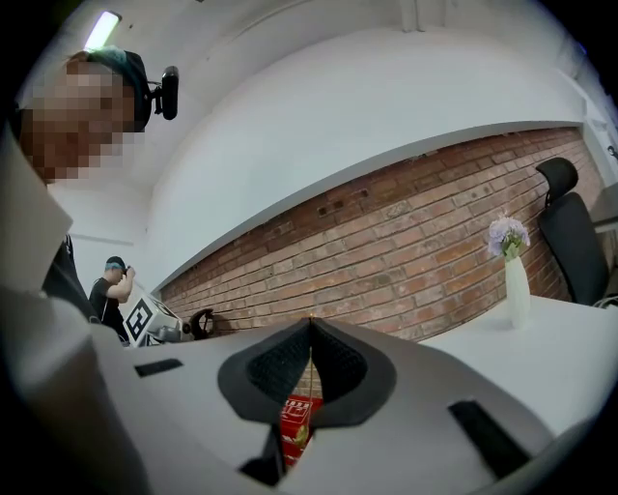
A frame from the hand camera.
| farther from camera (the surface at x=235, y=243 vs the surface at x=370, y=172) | the surface at x=235, y=243 |
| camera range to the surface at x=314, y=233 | 64.6 centimeters |
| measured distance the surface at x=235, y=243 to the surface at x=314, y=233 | 51.8 centimeters |
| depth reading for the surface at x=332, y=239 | 61.1 centimeters |
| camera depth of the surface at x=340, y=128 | 49.7 centimeters |
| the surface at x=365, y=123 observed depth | 45.8 centimeters |
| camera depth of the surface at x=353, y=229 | 58.2 centimeters |
